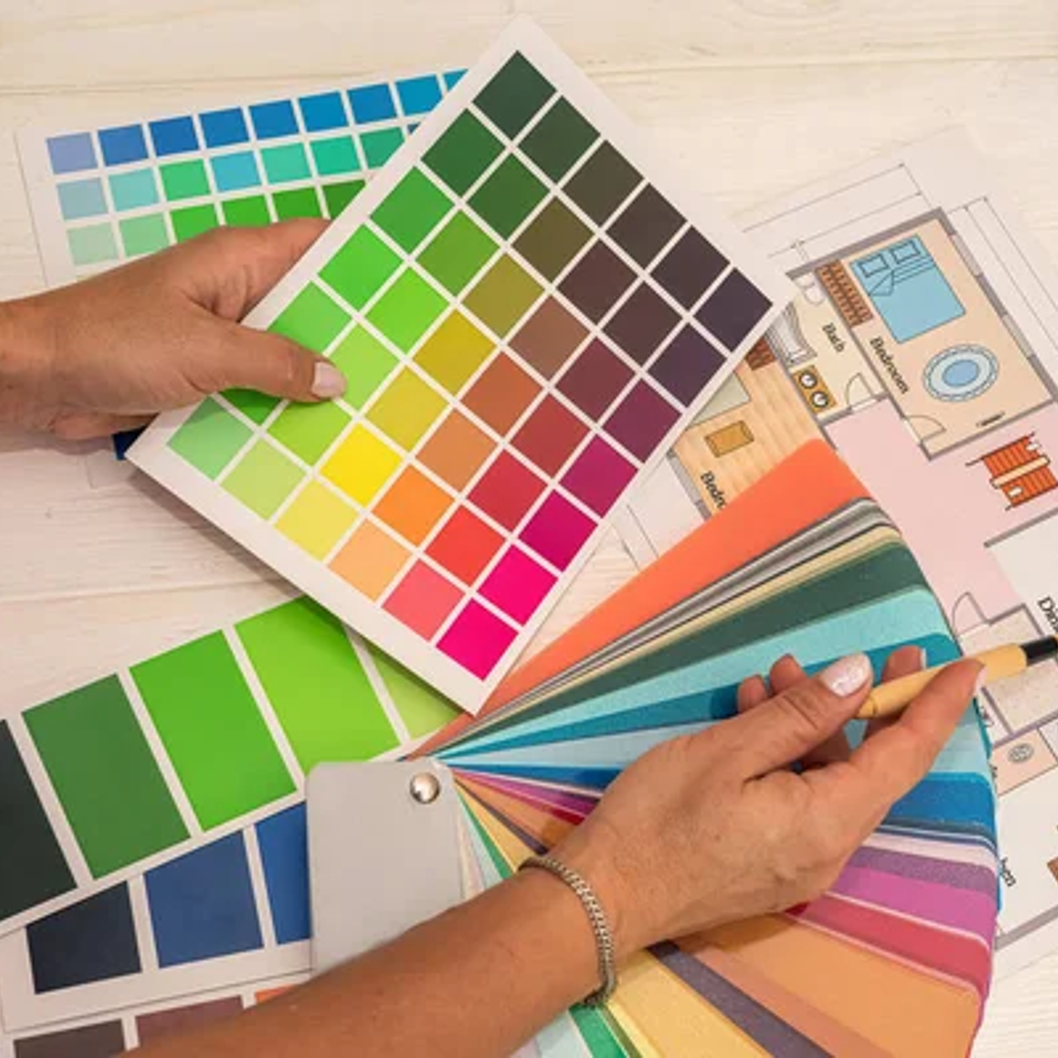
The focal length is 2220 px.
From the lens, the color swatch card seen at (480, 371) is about 83.2 cm away.
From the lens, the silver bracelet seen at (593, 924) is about 73.4 cm away.
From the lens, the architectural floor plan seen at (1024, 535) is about 84.8 cm away.
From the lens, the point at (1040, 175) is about 90.0 cm away.
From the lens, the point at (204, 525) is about 82.7 cm away.
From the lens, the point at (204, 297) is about 81.0 cm away.
